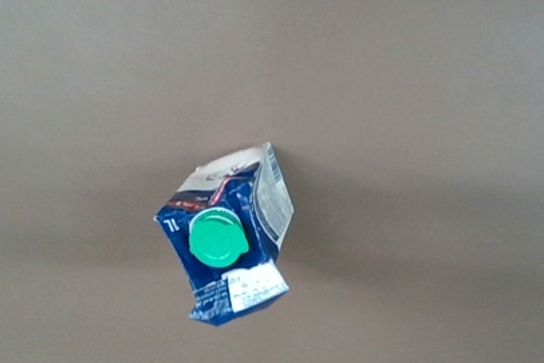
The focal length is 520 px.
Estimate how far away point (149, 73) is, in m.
0.47
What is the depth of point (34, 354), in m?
0.53
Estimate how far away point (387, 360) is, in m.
0.53
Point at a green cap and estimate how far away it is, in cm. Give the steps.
Location: (219, 240)
Edges: (206, 209), (225, 266)
Size in pixels = √((225 - 206)² + (266 - 209)²) = 60 px
True size ≈ 3.5 cm
Depth = focal length × true size / size in pixels = 520 × 3.5 / 60 = 30.3 cm
